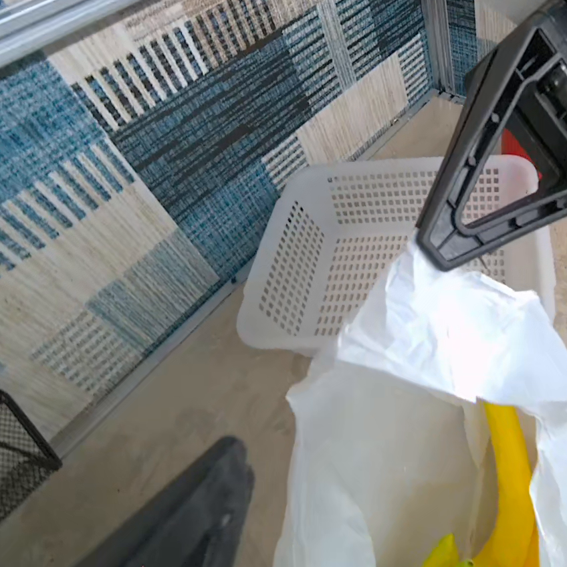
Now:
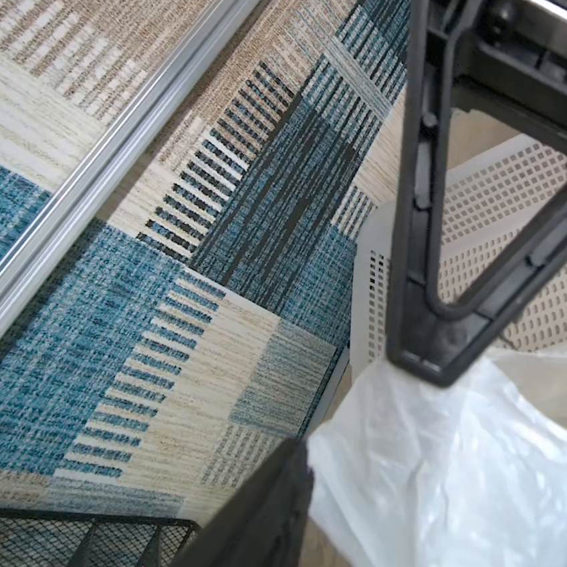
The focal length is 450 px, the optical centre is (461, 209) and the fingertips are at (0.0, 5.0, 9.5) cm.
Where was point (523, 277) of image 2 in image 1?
[506, 230]
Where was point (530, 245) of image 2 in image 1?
[515, 213]
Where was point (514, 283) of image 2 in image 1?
[500, 230]
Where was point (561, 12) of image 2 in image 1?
out of view
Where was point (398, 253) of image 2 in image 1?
[445, 185]
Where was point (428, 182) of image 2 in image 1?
[475, 151]
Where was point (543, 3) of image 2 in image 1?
out of view
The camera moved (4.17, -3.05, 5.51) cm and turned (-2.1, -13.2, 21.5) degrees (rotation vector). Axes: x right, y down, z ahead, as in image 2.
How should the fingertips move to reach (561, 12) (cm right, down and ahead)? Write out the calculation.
Same point in image 1: out of view, so can't triangulate
Depth ~ 8.1 cm
Right of the camera ~ 1.8 cm
Down from the camera ~ -3.3 cm
Offset = (right, down, depth) - fingertips = (1.8, -3.3, 8.1) - (0.0, 5.0, 9.5) = (1.8, -8.3, -1.4) cm
Would closing now pinch that exact spot? no
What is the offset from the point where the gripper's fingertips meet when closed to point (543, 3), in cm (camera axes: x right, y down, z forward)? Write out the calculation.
Same point in image 1: out of view, so can't triangulate
Depth ~ 8.1 cm
Right of the camera ~ 1.5 cm
Down from the camera ~ -3.5 cm
Offset = (right, down, depth) - fingertips = (1.5, -3.5, 8.1) - (0.0, 5.0, 9.5) = (1.5, -8.5, -1.4) cm
Would closing now pinch that exact spot? no
